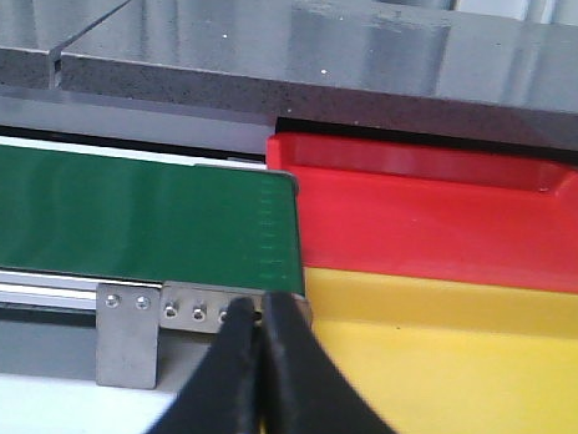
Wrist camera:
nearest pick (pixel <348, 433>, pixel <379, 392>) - pixel <348, 433>
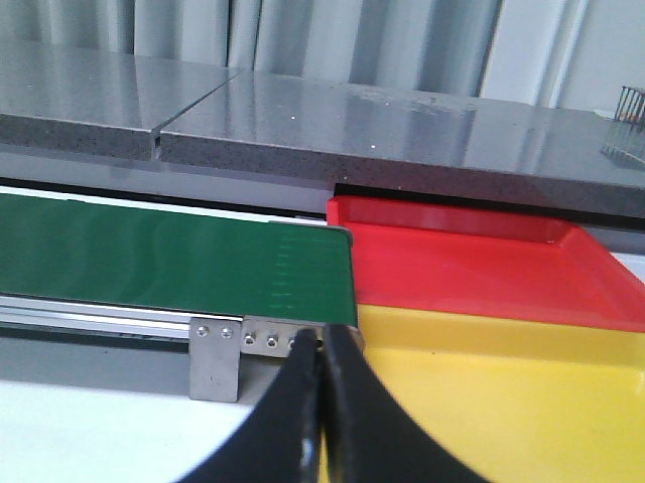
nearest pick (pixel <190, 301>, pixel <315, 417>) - pixel <315, 417>
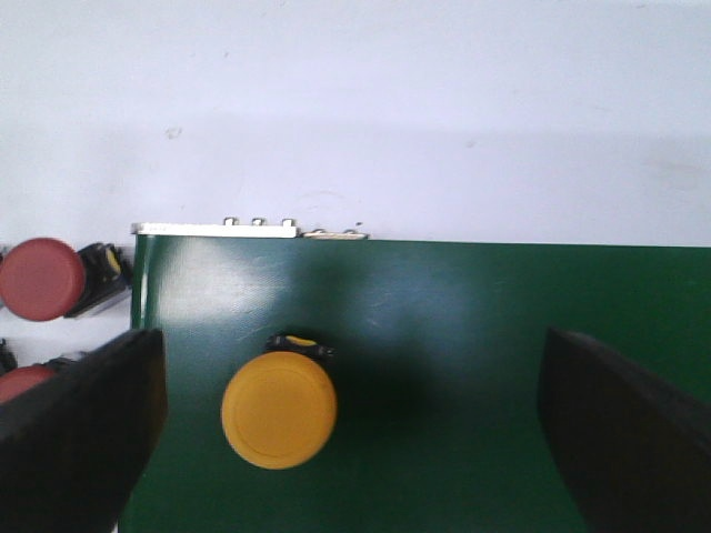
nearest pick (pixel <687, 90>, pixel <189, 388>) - pixel <189, 388>
